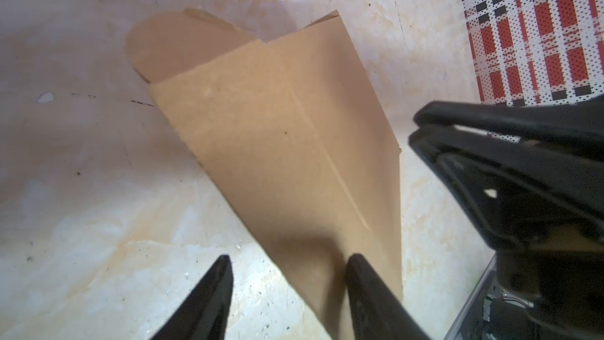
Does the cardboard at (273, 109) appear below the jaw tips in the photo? No.
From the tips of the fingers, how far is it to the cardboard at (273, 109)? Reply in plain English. approx 0.062 m
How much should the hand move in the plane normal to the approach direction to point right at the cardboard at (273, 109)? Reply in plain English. You'd move 0.005 m left and 0.058 m up.
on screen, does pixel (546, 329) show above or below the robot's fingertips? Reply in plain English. Pixel (546, 329) appears below the robot's fingertips in the picture.
